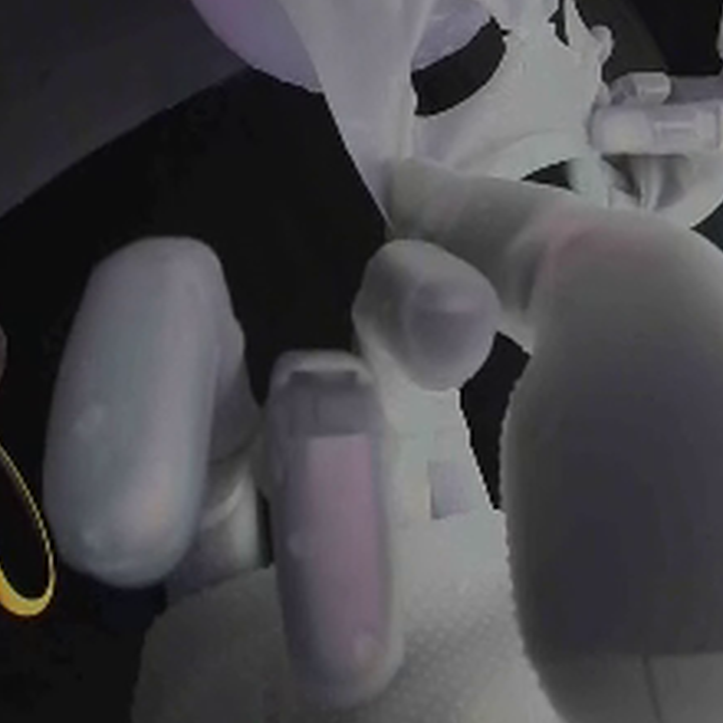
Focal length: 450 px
The depth of the spot at (x=172, y=47) is 28.0 centimeters.
Of the spot at (x=179, y=44) and the spot at (x=672, y=1), the one sitting further away is the spot at (x=672, y=1).
The spot at (x=205, y=47) sits 30.1 centimeters from the camera.
The 3D distance between the spot at (x=672, y=1) and the spot at (x=172, y=47) comes to 271.0 centimeters.
